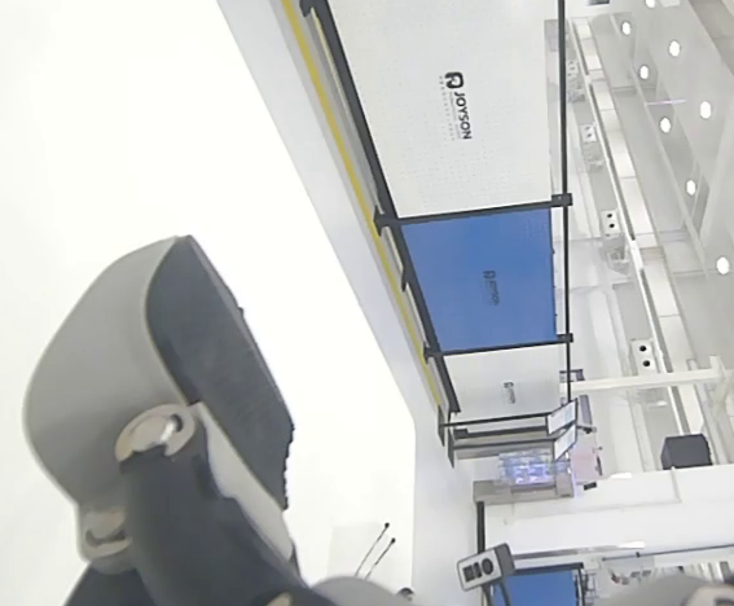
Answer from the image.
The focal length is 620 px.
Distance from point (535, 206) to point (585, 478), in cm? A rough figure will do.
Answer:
302 cm.
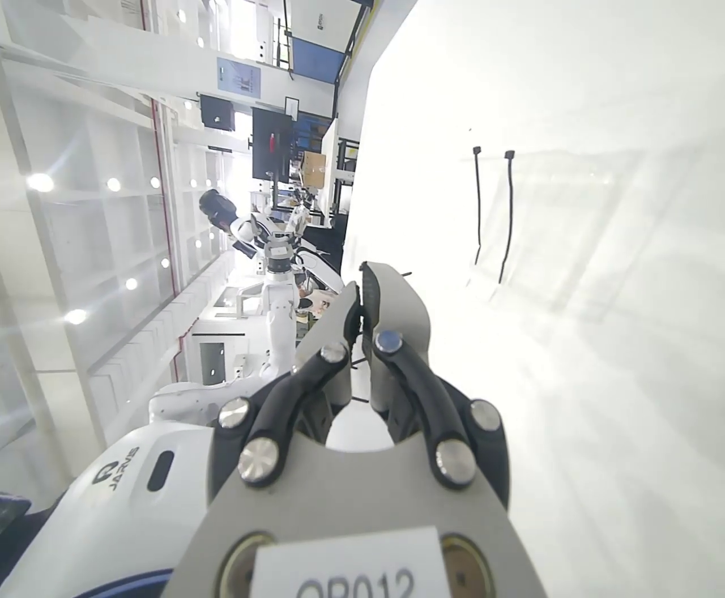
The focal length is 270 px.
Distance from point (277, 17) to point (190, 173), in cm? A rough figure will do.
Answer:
341 cm.
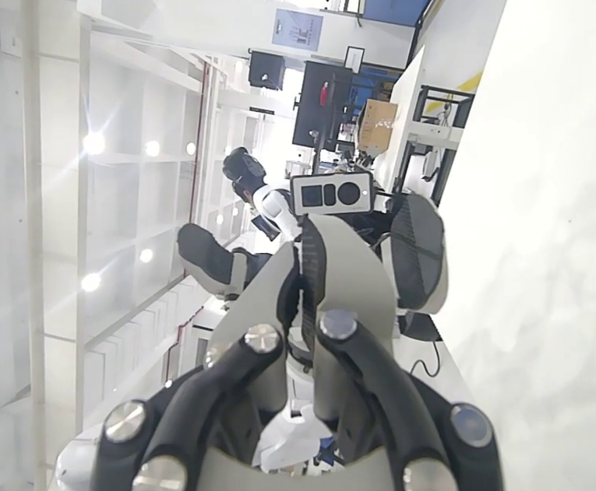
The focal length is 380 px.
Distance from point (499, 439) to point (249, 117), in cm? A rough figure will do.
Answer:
635 cm.
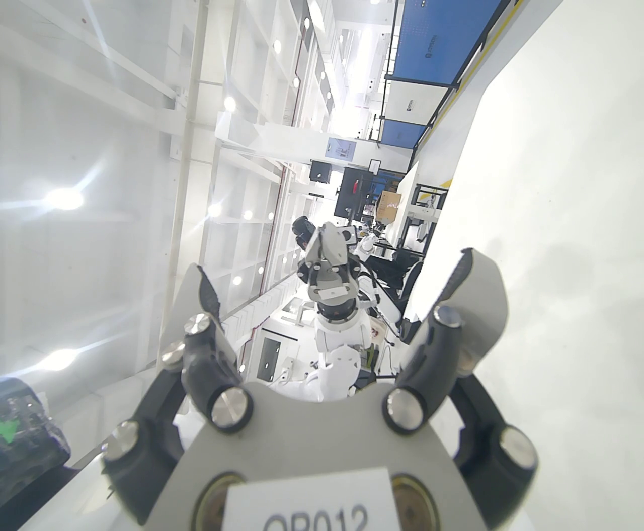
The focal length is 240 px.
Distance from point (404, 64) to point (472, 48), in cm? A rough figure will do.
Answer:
78 cm.
